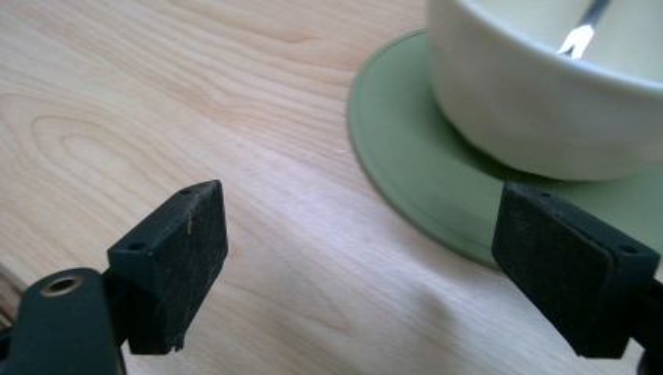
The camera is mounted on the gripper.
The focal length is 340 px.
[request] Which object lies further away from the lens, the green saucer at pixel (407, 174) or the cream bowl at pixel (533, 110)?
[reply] the green saucer
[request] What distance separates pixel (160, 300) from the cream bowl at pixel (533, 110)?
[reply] ~10.6 cm
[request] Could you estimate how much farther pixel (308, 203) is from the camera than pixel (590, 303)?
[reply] ~7.3 cm
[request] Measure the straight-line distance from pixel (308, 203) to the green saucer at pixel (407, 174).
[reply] ~4.3 cm
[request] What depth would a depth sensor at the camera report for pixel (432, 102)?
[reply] ~16.7 cm
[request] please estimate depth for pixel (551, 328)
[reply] ~11.4 cm
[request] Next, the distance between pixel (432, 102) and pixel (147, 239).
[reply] ~14.3 cm
